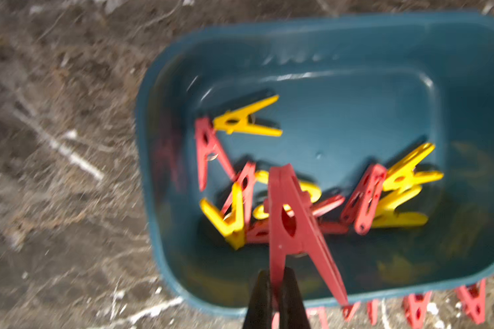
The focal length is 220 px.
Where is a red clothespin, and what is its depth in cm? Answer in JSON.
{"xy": [359, 211], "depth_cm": 18.2}
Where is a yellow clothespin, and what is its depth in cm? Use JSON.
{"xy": [233, 122], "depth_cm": 18.3}
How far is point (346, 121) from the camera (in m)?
0.196
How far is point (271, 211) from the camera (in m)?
0.075
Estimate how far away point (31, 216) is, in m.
0.191
